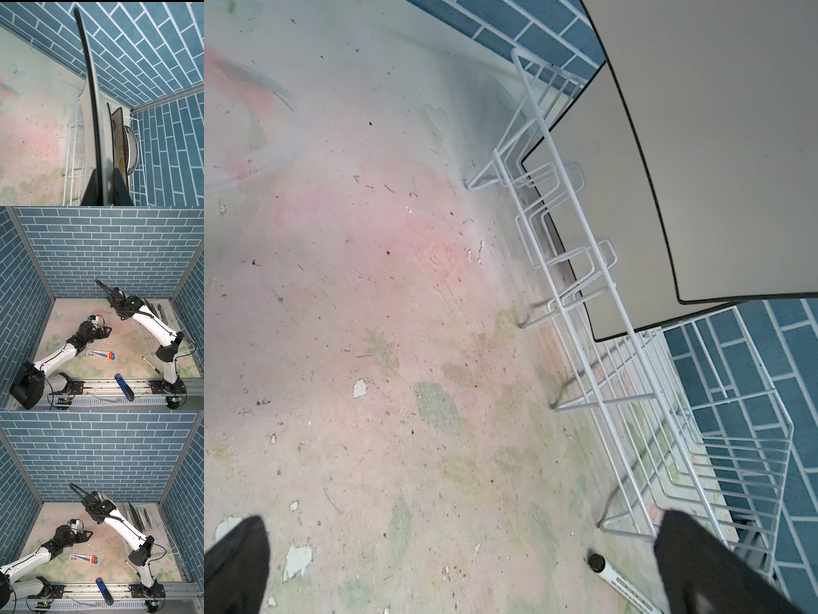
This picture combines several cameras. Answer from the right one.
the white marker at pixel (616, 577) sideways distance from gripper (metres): 0.145 right
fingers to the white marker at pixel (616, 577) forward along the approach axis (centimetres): 15.5
